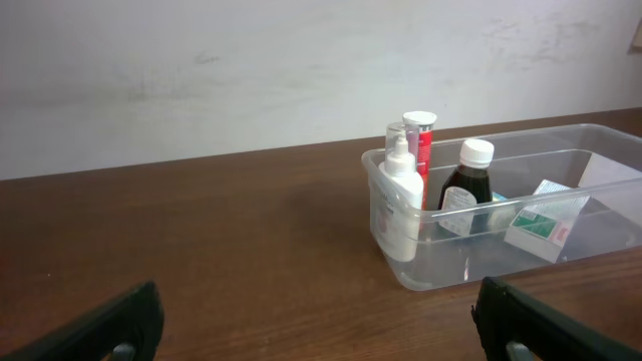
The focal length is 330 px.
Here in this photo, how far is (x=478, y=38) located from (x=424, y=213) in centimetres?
52.1

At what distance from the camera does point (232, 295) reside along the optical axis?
0.318m

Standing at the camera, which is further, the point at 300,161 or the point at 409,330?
the point at 300,161

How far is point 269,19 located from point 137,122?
285 millimetres

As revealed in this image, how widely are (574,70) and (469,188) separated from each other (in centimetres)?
59.7

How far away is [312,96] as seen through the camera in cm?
60.4

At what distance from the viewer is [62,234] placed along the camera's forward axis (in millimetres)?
414

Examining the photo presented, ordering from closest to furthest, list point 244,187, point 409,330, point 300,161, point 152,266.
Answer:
point 409,330 < point 152,266 < point 244,187 < point 300,161

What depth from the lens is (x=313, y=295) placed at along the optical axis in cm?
31.4

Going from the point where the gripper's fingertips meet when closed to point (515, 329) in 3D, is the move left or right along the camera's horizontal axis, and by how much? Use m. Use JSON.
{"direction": "right", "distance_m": 0.047}

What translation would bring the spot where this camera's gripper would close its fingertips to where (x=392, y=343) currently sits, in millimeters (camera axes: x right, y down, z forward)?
(59, 100, 172)

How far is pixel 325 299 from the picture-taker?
310 millimetres

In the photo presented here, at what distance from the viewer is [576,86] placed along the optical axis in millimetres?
721

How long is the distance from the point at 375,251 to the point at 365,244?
0.016 m

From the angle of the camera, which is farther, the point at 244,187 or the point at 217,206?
the point at 244,187

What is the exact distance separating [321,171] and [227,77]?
9.04 inches

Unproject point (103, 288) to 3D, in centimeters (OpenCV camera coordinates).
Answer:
(-22.4, 11.0, 33.1)

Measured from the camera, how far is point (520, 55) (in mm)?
658

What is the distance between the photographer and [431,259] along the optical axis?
0.955ft

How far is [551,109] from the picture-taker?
2.409 ft

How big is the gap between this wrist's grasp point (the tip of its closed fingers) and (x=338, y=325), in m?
0.211

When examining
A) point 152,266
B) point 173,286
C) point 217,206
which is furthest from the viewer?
point 217,206

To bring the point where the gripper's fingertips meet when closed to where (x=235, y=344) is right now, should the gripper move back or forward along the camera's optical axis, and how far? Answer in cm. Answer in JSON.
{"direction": "forward", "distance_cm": 17.6}

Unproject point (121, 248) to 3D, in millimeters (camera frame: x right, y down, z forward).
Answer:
(-239, 80, 386)

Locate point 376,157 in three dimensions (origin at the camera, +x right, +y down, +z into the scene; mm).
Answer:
(58, -25, 348)

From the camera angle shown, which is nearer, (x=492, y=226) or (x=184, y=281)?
(x=492, y=226)

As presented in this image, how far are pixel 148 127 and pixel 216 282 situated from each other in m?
0.362
